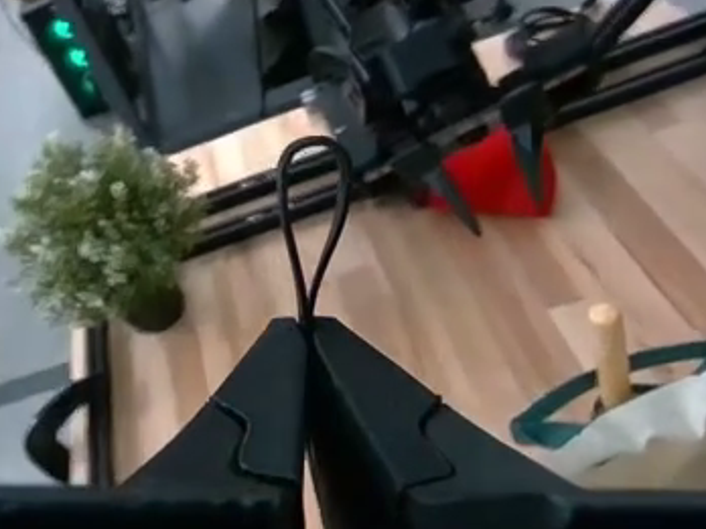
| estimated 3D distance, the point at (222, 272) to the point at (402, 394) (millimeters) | 644 |
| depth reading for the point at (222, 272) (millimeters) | 706 |
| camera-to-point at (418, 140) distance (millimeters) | 496 |
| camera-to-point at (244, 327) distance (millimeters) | 655 |
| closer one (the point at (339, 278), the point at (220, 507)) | point at (220, 507) |
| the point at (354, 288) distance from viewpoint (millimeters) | 662 |
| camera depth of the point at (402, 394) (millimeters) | 79 |
